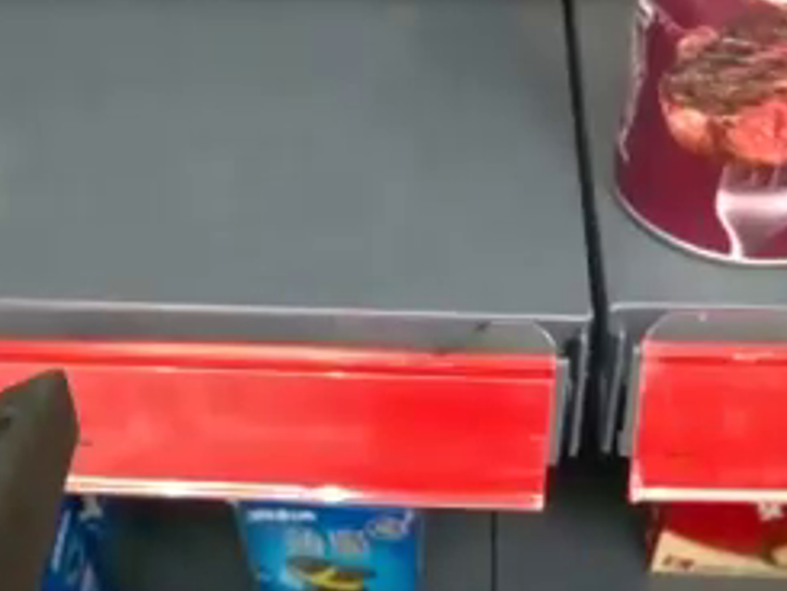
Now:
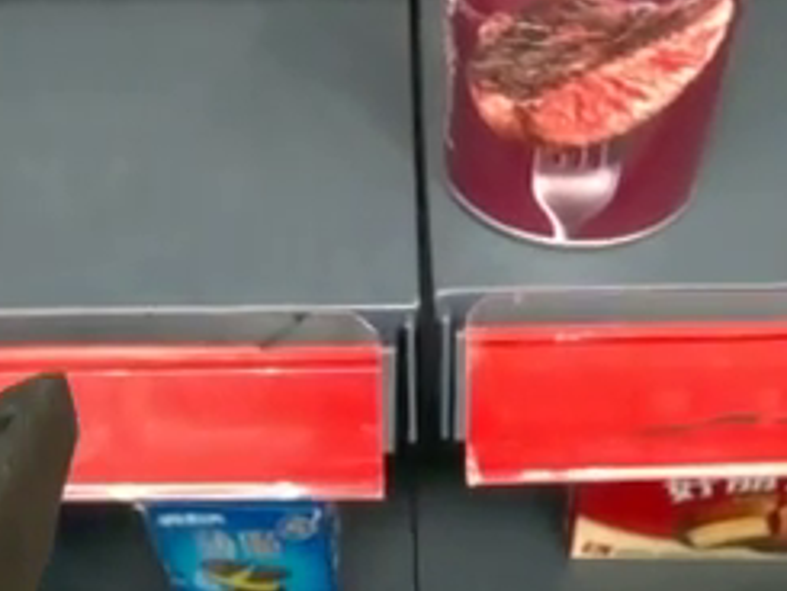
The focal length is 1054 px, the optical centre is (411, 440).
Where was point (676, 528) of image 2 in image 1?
[761, 546]
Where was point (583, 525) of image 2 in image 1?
[666, 538]
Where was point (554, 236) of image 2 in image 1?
[730, 253]
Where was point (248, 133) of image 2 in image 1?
[412, 136]
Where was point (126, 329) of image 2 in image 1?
[297, 330]
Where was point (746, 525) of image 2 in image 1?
out of view
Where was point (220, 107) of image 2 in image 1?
[382, 109]
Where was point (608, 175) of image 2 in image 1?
out of view
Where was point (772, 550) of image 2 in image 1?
out of view
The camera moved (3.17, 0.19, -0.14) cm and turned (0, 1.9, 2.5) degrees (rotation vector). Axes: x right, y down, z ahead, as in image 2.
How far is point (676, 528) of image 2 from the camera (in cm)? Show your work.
In image 1: (761, 546)
Lens distortion: small
Corrected for the turn = (761, 546) rotated by (0, -1.9, -2.5) degrees = (727, 530)
Parallax in x = 727 - 676 = 51 px
Pixels from centre = 727 - 411 = 316 px
Depth = (focal length * move right - pixels from centre * move ahead) / parallax = (1054 * 3.17 - 316 * (-0.14)) / 51 = (3341.18 - (-44.24)) / 51 = 3385.42 / 51 = 66.4 cm
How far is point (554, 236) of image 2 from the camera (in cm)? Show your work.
In image 1: (730, 253)
Lens distortion: small
Corrected for the turn = (730, 253) rotated by (0, -1.9, -2.5) degrees = (684, 242)
Parallax in x = 684 - 554 = 130 px
Pixels from centre = 684 - 411 = 273 px
Depth = (focal length * move right - pixels from centre * move ahead) / parallax = (1054 * 3.17 - 273 * (-0.14)) / 130 = (3341.18 - (-38.22)) / 130 = 3379.4 / 130 = 26.0 cm
